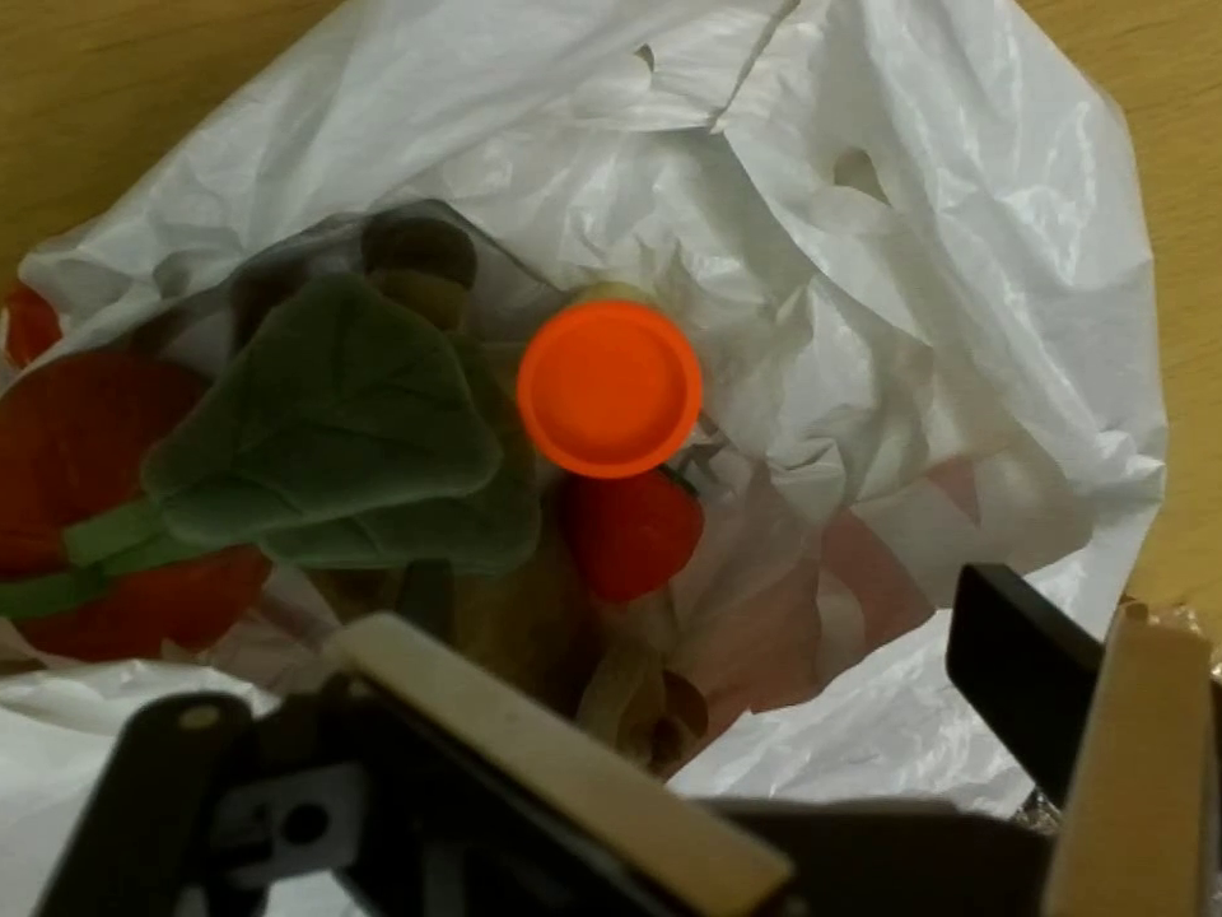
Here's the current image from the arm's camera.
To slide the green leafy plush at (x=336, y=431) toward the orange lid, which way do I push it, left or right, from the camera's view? right
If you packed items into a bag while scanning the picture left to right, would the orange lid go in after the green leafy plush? yes
